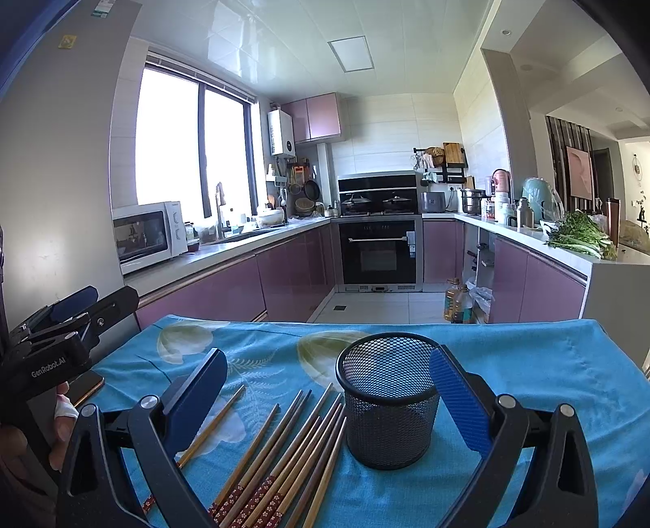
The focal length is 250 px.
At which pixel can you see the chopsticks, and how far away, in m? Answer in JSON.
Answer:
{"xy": [284, 459], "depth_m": 0.182}

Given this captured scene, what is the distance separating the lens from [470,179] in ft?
7.271

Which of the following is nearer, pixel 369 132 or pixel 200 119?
pixel 200 119

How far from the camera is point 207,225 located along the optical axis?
1480mm

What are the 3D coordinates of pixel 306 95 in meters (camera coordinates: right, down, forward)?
(-0.218, -2.103, 2.247)

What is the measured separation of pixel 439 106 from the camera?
7.125 ft

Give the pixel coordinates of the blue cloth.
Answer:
(549, 366)

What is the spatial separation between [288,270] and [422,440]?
4.835ft

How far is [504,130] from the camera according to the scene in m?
1.173

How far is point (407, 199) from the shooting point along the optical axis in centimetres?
238.5

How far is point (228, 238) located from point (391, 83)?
7.668 feet

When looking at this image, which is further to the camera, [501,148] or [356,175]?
[356,175]

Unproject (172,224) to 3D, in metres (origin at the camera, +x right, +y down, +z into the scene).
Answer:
(-0.637, -0.235, 0.874)

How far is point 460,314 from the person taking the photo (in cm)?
161.9

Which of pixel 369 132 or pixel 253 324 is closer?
pixel 253 324

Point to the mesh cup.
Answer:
(388,400)

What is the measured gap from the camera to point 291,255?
1.643 meters

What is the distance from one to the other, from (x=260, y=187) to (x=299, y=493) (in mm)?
2503

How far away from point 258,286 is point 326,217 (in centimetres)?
151.6

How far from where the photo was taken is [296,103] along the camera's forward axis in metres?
2.364
